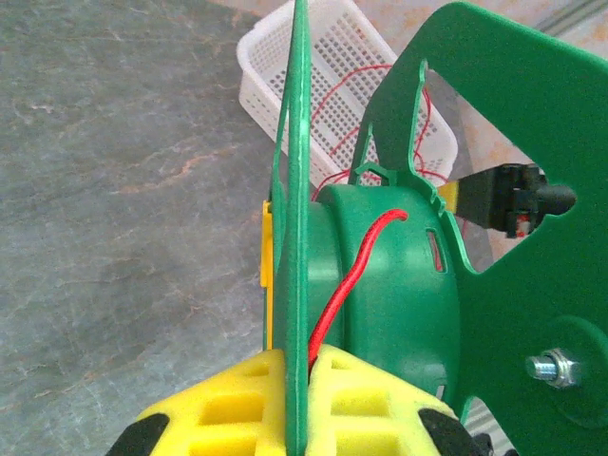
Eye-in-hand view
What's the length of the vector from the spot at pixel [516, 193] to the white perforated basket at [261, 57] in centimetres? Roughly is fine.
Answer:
38 centimeters
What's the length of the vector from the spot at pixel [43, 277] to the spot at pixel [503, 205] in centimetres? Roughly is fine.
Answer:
46 centimeters
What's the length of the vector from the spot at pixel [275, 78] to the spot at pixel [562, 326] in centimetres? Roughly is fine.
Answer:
58 centimeters
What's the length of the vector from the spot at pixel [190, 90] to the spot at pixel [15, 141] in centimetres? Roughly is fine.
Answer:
22 centimeters
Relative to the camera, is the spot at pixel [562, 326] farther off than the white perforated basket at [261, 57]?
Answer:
nope
